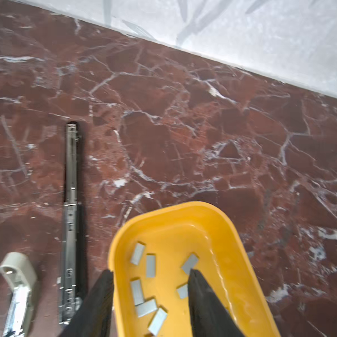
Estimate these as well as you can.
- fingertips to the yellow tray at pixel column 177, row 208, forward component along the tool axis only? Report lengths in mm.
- Approx. 141 millimeters.
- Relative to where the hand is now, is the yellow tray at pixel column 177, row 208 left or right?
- Should be right.
